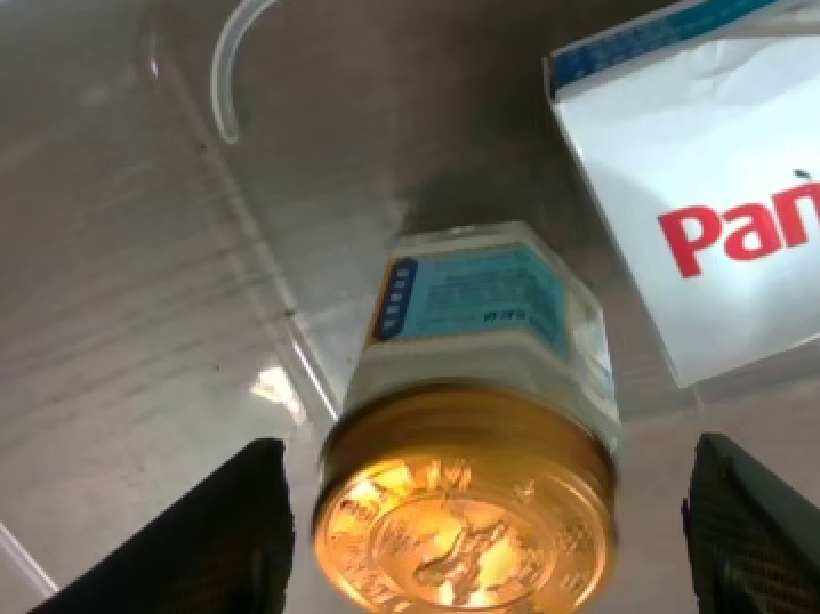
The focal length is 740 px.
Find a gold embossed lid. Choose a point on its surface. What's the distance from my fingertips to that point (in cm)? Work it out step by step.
Where the fingertips would meet: at (489, 477), depth ~ 9.5 cm
Gold embossed lid: at (464, 519), depth ~ 7.9 cm
Ahead = object depth - fingertip depth = 7.9 - 9.5 = -1.6 cm
Right of the fingertips ~ -0.2 cm
Down from the fingertips ~ -0.1 cm
Total distance = sqrt(ahead**2 + right**2 + down**2) = sqrt((-1.6)**2 + (-0.2)**2 + (-0.1)**2) = 1.6 cm
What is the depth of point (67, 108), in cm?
13.0
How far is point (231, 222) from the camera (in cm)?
13.9
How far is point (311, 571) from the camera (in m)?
0.183
